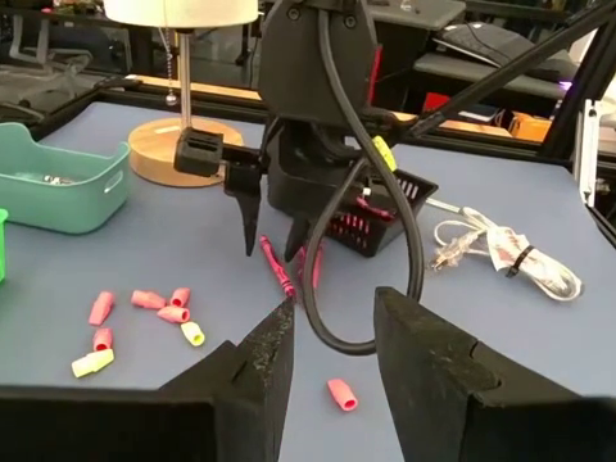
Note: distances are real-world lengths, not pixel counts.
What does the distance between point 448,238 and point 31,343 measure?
0.39 metres

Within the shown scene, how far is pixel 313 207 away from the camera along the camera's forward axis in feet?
0.91

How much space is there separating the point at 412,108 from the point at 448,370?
1.05 meters

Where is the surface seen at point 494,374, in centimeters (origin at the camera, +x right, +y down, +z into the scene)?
(2.8, 2.1, 6.3)

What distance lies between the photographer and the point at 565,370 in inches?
12.77

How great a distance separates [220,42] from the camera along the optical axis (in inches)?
138.50

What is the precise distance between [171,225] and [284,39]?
0.826 feet

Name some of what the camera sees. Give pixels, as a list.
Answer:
- dark mesh basket (392, 207)

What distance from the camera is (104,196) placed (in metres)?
0.37

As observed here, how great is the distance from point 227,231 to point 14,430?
383 millimetres

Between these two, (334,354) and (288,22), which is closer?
(288,22)

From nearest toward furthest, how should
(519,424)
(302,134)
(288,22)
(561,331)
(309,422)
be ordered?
(519,424)
(288,22)
(309,422)
(302,134)
(561,331)

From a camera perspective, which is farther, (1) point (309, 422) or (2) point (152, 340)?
(2) point (152, 340)

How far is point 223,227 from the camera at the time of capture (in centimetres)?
41.7

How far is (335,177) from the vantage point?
0.883ft

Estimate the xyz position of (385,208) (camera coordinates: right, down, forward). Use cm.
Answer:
(6.3, -1.8, 34.7)

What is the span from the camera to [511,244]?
0.40 meters

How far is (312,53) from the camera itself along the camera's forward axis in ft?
0.69
